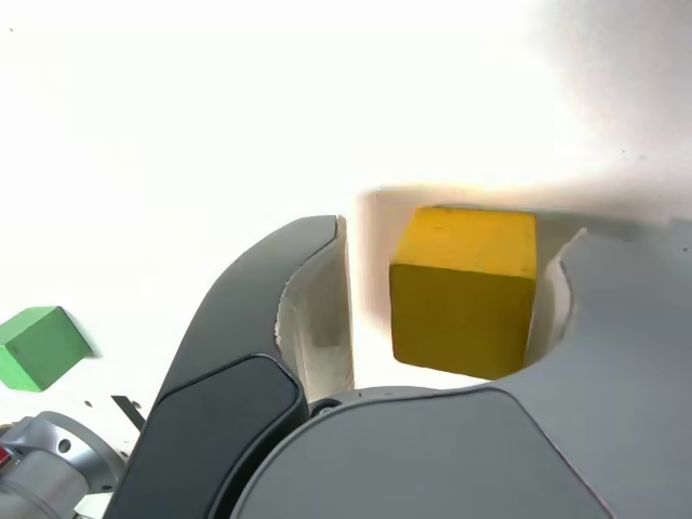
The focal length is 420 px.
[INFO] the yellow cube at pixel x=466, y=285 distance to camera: 113 millimetres
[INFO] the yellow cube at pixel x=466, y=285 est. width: 38 millimetres
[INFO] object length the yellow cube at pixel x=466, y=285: 55 millimetres
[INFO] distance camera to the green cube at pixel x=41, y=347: 270 millimetres
